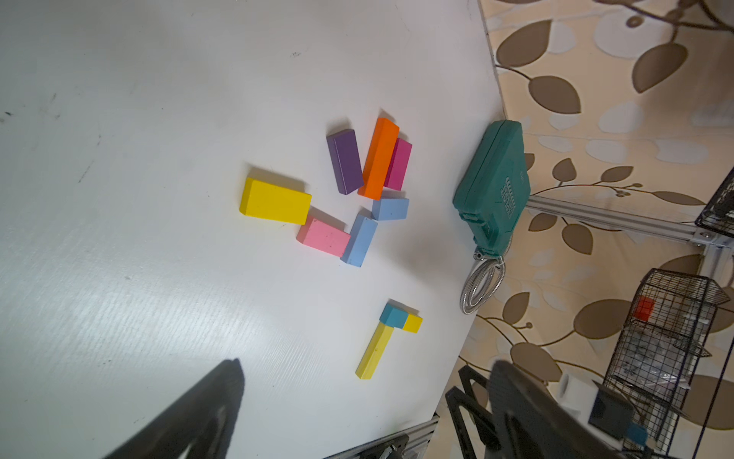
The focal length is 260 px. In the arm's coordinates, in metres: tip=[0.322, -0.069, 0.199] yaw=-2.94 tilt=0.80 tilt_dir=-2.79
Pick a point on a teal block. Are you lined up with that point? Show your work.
Teal block: pixel (393, 318)
Going straight down, the gripper lands at: (211, 234)
Gap right in the image ≈ 0.230 m
Gap up in the image ≈ -0.201 m
Image right, in the arm's axes = (cos(yaw), sin(yaw)) = (cos(-2.94), sin(-2.94)) = (-0.980, -0.200)
Image up, in the arm's axes = (-sin(yaw), cos(yaw)) = (0.200, -0.980)
Move = gap right * image right + gap up * image up = 0.230 * (-0.980, -0.200) + (-0.201) * (0.200, -0.980) = (-0.266, 0.151) m
New position = tip + move = (0.322, -0.069) + (-0.266, 0.151) = (0.056, 0.082) m
Distance to move = sqrt((-0.266)^2 + 0.151^2) = 0.306 m
Lined up (within 0.02 m)? 0.306 >= 0.02, so no
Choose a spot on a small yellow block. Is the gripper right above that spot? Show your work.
Small yellow block: pixel (268, 201)
Going straight down, the gripper lands at: (211, 234)
Gap right in the image ≈ 0.045 m
Gap up in the image ≈ 0.021 m
Image right, in the arm's axes = (cos(yaw), sin(yaw)) = (cos(-2.94), sin(-2.94)) = (-0.980, -0.200)
Image up, in the arm's axes = (-sin(yaw), cos(yaw)) = (0.200, -0.980)
Move = gap right * image right + gap up * image up = 0.045 * (-0.980, -0.200) + 0.021 * (0.200, -0.980) = (-0.040, -0.030) m
New position = tip + move = (0.322, -0.069) + (-0.040, -0.030) = (0.282, -0.099) m
Distance to move = sqrt((-0.040)^2 + (-0.030)^2) = 0.050 m
Lined up (within 0.02 m)? 0.050 >= 0.02, so no
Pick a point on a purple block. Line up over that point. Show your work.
Purple block: pixel (342, 142)
Going straight down, the gripper lands at: (211, 234)
Gap right in the image ≈ 0.131 m
Gap up in the image ≈ 0.065 m
Image right, in the arm's axes = (cos(yaw), sin(yaw)) = (cos(-2.94), sin(-2.94)) = (-0.980, -0.200)
Image up, in the arm's axes = (-sin(yaw), cos(yaw)) = (0.200, -0.980)
Move = gap right * image right + gap up * image up = 0.131 * (-0.980, -0.200) + 0.065 * (0.200, -0.980) = (-0.115, -0.090) m
New position = tip + move = (0.322, -0.069) + (-0.115, -0.090) = (0.207, -0.159) m
Distance to move = sqrt((-0.115)^2 + (-0.090)^2) = 0.146 m
Lined up to begin with (within 0.02 m)? 0.146 >= 0.02, so no
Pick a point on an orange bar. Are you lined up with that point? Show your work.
Orange bar: pixel (385, 129)
Going straight down, the gripper lands at: (211, 234)
Gap right in the image ≈ 0.194 m
Gap up in the image ≈ 0.076 m
Image right, in the arm's axes = (cos(yaw), sin(yaw)) = (cos(-2.94), sin(-2.94)) = (-0.980, -0.200)
Image up, in the arm's axes = (-sin(yaw), cos(yaw)) = (0.200, -0.980)
Move = gap right * image right + gap up * image up = 0.194 * (-0.980, -0.200) + 0.076 * (0.200, -0.980) = (-0.175, -0.113) m
New position = tip + move = (0.322, -0.069) + (-0.175, -0.113) = (0.147, -0.182) m
Distance to move = sqrt((-0.175)^2 + (-0.113)^2) = 0.208 m
Lined up (within 0.02 m)? 0.208 >= 0.02, so no
